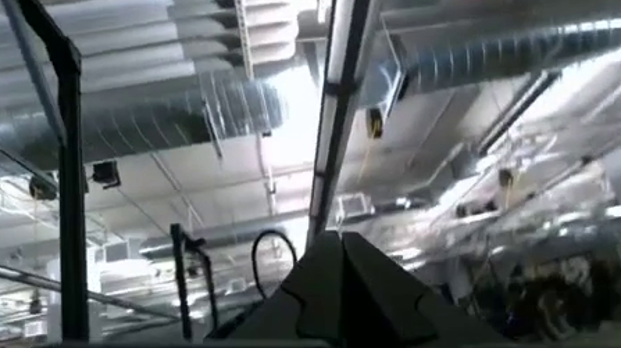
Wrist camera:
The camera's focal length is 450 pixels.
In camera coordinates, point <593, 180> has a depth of 465.2 cm.
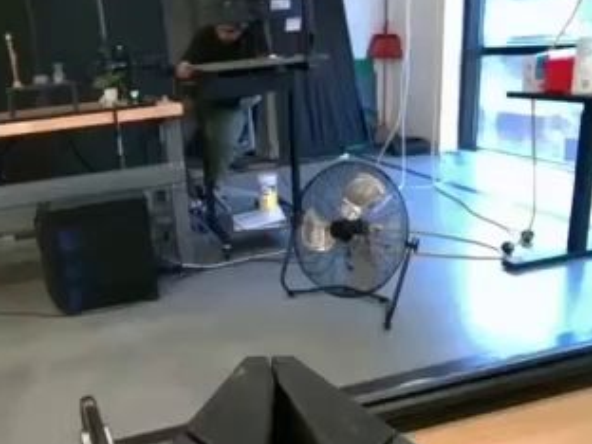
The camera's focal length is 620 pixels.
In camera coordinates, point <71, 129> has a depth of 262.2 cm.
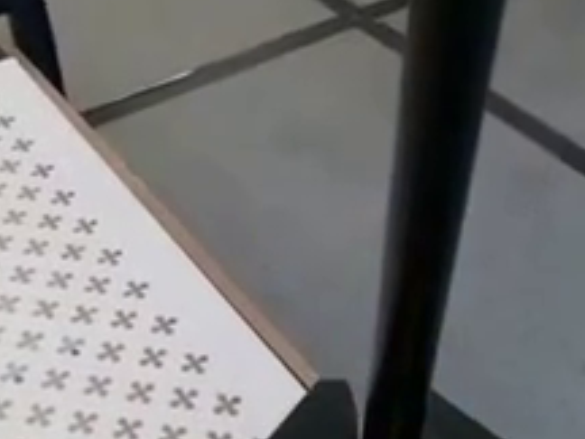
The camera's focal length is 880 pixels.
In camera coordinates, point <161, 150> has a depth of 189.3 cm.
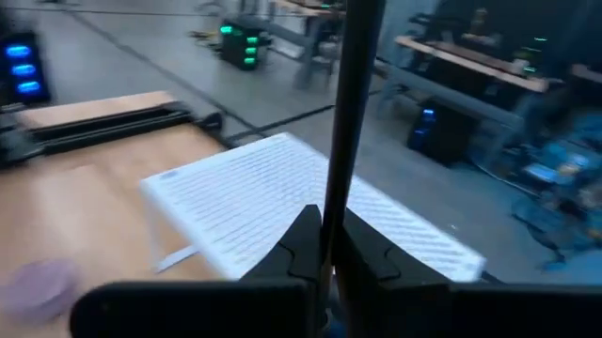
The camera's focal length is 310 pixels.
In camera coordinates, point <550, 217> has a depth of 222.0 cm.
